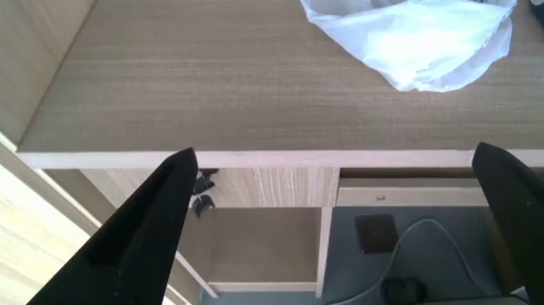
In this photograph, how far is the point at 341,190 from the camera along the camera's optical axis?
0.453m

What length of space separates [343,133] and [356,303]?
71.4 cm

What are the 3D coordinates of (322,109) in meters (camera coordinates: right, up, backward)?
(0.055, 0.045, -0.382)

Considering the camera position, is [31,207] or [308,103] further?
[31,207]

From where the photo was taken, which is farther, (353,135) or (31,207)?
(31,207)

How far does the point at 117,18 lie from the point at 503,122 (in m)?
0.487

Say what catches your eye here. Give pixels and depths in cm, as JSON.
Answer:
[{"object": "bag", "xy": [410, 24], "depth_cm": 34.3}]

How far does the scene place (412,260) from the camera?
961 millimetres

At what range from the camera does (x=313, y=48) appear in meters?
0.440

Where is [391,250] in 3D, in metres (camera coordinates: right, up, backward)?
(0.343, -0.281, -0.981)

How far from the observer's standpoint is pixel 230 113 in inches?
15.16

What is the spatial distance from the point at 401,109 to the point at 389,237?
28.37 inches

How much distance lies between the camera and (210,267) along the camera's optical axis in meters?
0.897

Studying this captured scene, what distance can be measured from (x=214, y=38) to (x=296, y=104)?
0.149 m

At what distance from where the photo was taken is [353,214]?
1.062 meters

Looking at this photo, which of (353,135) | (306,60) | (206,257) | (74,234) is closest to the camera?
(353,135)

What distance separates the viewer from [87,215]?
1.604 ft

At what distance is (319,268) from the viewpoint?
74.5cm
